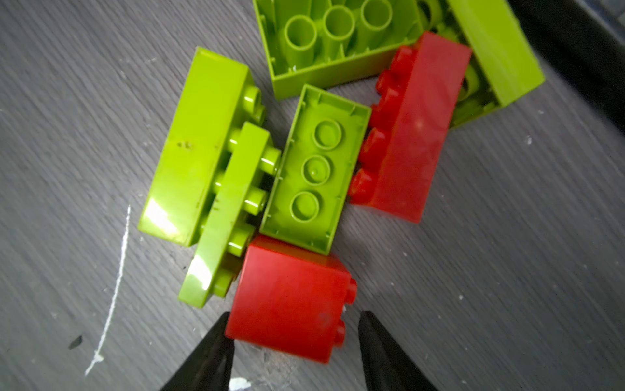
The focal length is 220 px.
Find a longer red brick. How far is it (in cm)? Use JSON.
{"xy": [408, 135], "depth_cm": 8.0}
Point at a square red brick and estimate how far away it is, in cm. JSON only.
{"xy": [290, 298], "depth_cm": 7.9}
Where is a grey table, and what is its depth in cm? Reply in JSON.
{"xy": [506, 270], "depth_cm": 11.3}
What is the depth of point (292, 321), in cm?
7.9
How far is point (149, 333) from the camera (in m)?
0.107
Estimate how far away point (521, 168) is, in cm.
11.3
